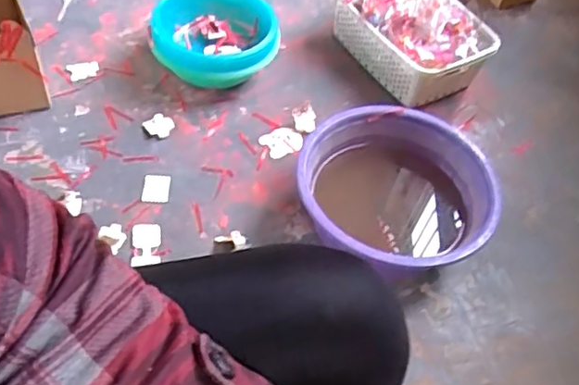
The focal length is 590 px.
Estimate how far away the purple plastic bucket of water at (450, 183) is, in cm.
89.9
